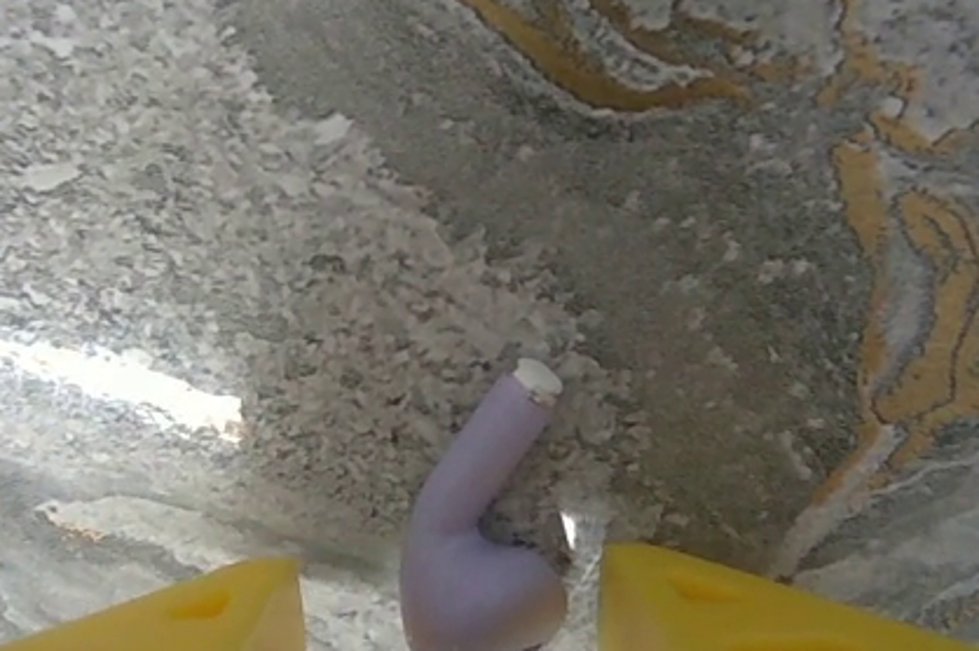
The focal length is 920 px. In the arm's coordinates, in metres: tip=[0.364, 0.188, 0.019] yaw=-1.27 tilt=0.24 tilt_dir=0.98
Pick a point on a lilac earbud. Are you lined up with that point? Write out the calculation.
Lilac earbud: pixel (478, 602)
Where the gripper would land: (449, 592)
Error right in the image: about 0.003 m
Error up in the image: about 0.003 m
Image right, in the arm's axes = (cos(yaw), sin(yaw)) = (cos(-1.27), sin(-1.27)) = (0.296, -0.955)
Image up, in the arm's axes = (-sin(yaw), cos(yaw)) = (0.955, 0.296)
Move = error right * image right + error up * image up = 0.003 * (0.296, -0.955) + 0.003 * (0.955, 0.296) = (0.004, -0.002) m
New position = tip + move = (0.364, 0.188) + (0.004, -0.002) = (0.368, 0.186) m
Length of the move = sqrt(0.004^2 + (-0.002)^2) = 0.004 m
Lined up (within 0.02 m)? 0.004 < 0.02, so yes
